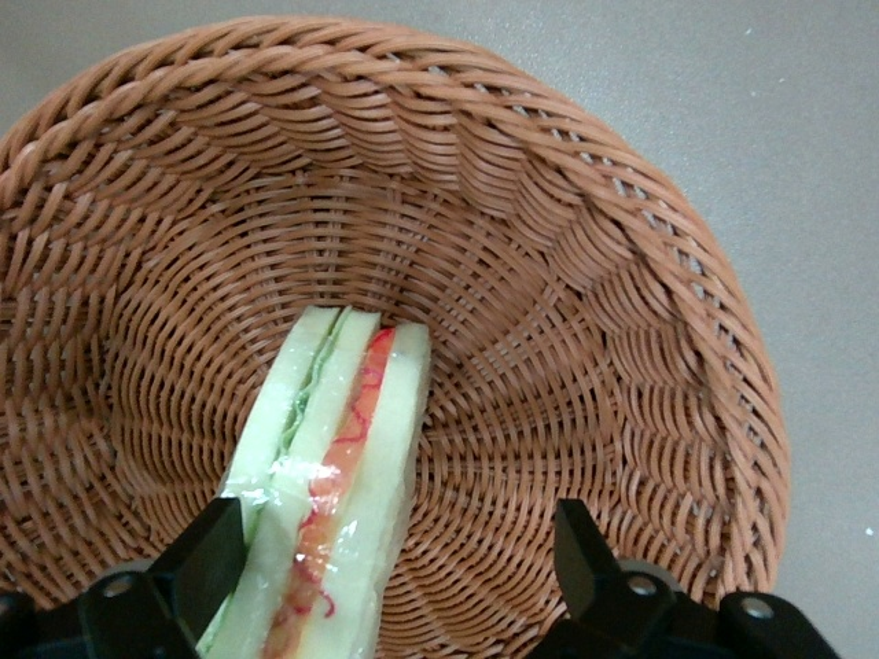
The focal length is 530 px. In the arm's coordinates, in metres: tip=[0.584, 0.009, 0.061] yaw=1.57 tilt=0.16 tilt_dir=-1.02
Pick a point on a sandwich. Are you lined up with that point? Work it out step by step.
Sandwich: pixel (337, 468)
Where the gripper would land: (403, 507)
Gap right in the image ≈ -0.017 m
Gap up in the image ≈ 0.017 m
Image right, in the arm's axes = (cos(yaw), sin(yaw)) = (cos(1.57), sin(1.57)) = (0.001, 1.000)
Image up, in the arm's axes = (-sin(yaw), cos(yaw)) = (-1.000, 0.001)
Move = gap right · image right + gap up · image up = -0.017 · (0.001, 1.000) + 0.017 · (-1.000, 0.001) = (-0.017, -0.017) m
New position = tip + move = (0.584, 0.009) + (-0.017, -0.017) = (0.567, -0.008) m
Length of the move = √((-0.017)² + (-0.017)²) = 0.024 m
Lined up (within 0.02 m)? 0.024 ≥ 0.02, so no
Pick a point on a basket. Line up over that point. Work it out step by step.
Basket: pixel (577, 275)
Where the gripper would land: (403, 507)
Gap right in the image ≈ 0.053 m
Gap up in the image ≈ 0.066 m
Image right, in the arm's axes = (cos(yaw), sin(yaw)) = (cos(1.57), sin(1.57)) = (0.001, 1.000)
Image up, in the arm's axes = (-sin(yaw), cos(yaw)) = (-1.000, 0.001)
Move = gap right · image right + gap up · image up = 0.053 · (0.001, 1.000) + 0.066 · (-1.000, 0.001) = (-0.066, 0.053) m
New position = tip + move = (0.584, 0.009) + (-0.066, 0.053) = (0.518, 0.062) m
Length of the move = √((-0.066)² + 0.053²) = 0.085 m
Lined up to begin with (within 0.02 m)? 0.085 ≥ 0.02, so no
